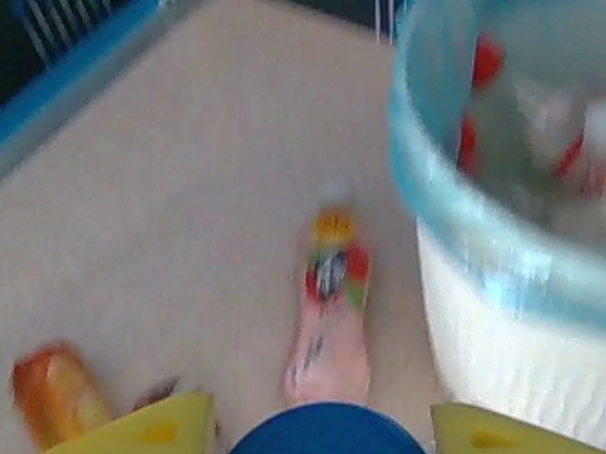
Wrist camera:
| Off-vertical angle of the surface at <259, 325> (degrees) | 90 |
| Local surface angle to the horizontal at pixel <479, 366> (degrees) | 85 |
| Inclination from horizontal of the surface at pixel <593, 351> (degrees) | 83 |
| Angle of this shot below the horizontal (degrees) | 54 |
